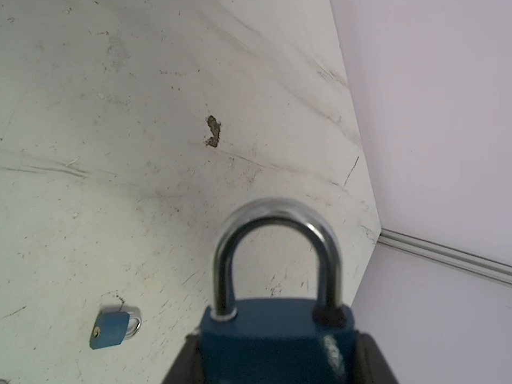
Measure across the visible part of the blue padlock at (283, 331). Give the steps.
Physical size ≈ 3.7 cm
Edge pixels: (200, 331), (355, 331)
Apparent size = 355 - 200 = 155 px
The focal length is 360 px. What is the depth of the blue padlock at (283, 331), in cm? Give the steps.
Depth = focal length × physical size / apparent size = 360 × 3.7 / 155 = 8.6 cm
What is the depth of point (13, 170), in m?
0.231
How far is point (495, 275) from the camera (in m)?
0.788
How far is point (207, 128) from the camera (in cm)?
36.3
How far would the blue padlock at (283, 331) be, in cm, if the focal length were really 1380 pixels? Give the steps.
Depth = focal length × physical size / apparent size = 1380 × 3.7 / 155 = 32.9 cm
